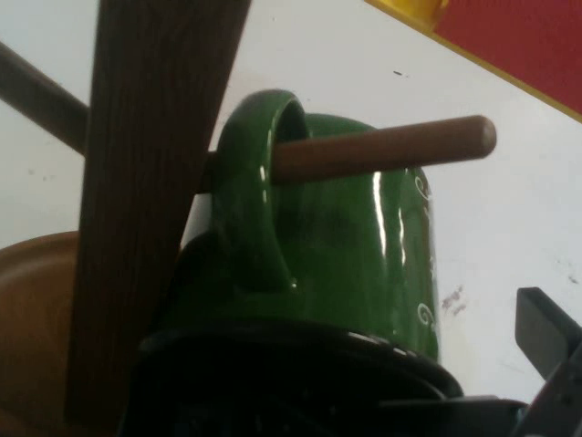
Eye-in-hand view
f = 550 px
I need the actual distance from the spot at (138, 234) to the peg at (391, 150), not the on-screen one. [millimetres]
60 mm
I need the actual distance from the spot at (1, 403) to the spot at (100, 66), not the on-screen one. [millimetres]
156 mm
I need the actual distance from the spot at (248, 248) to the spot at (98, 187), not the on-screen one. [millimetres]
34 mm
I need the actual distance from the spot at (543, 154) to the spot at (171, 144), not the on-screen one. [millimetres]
430 mm
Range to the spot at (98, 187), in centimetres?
11.8 cm
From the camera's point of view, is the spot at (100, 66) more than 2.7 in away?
yes
